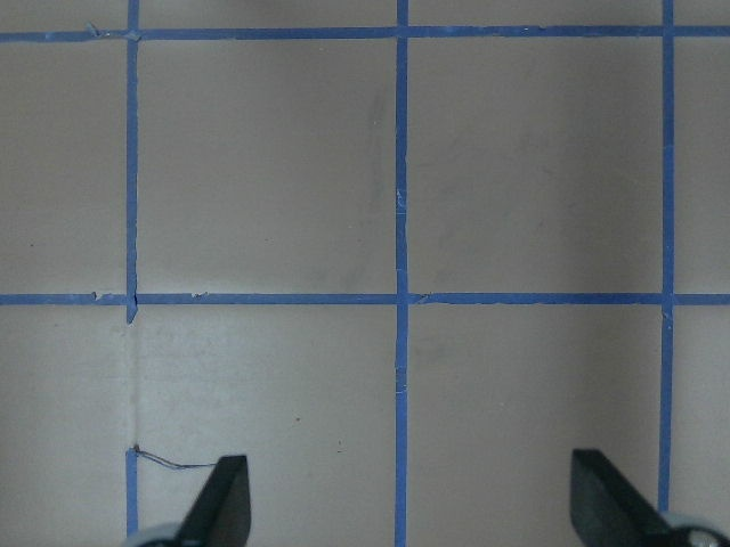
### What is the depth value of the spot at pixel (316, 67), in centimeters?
47.7 cm

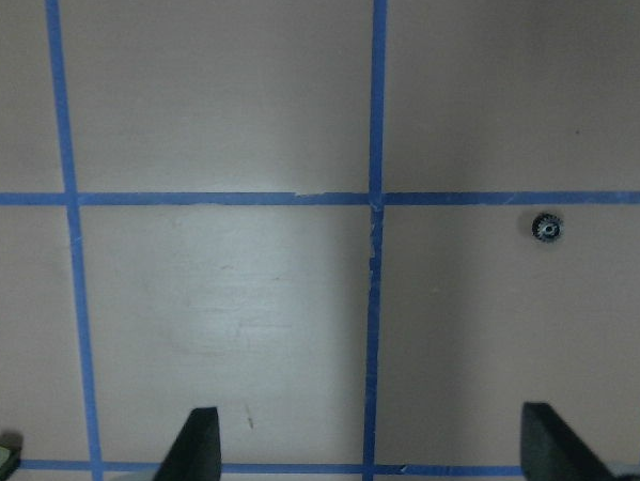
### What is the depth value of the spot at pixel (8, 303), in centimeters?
41.4 cm

